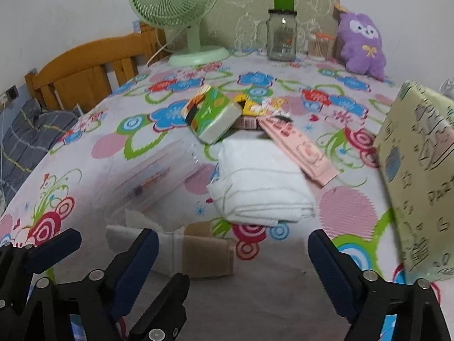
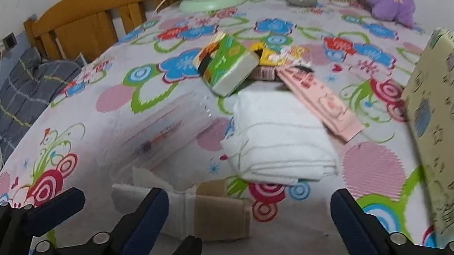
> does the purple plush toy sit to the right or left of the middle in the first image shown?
right
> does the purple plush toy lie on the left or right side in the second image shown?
right
